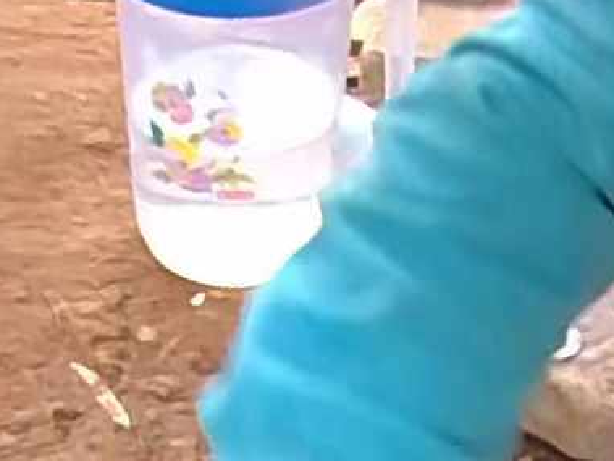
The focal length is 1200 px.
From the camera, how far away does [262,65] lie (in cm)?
83.2

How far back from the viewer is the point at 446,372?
1.033 feet

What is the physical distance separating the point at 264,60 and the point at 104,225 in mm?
166

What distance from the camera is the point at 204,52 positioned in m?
0.799

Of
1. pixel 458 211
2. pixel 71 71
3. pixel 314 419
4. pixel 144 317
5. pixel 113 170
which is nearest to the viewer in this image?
pixel 314 419

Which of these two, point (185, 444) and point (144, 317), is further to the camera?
point (144, 317)

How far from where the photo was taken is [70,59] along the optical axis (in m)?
1.041

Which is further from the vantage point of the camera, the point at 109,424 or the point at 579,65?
the point at 109,424

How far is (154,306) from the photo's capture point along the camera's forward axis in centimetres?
78.7

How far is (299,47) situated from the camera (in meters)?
0.815

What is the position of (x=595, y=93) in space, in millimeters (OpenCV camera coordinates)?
(74, -35, 314)

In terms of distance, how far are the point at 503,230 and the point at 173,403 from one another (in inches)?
16.84

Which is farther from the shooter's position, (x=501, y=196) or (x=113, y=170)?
(x=113, y=170)

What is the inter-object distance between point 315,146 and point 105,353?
0.184 metres

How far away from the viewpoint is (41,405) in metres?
0.698

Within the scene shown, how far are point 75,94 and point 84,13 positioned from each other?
0.151 metres

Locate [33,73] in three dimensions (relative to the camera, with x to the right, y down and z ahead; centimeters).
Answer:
(-23.2, -13.3, 100.9)

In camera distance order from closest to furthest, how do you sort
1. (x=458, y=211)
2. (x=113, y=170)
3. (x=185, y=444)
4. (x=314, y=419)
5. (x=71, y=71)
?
(x=314, y=419) < (x=458, y=211) < (x=185, y=444) < (x=113, y=170) < (x=71, y=71)

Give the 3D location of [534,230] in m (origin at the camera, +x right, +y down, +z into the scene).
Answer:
(0.061, 0.000, 0.328)

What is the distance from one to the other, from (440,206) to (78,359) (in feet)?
1.486

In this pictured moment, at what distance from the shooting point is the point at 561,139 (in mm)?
318

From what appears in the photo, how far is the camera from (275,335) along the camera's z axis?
0.307 metres

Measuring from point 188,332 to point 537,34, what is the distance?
0.469 metres
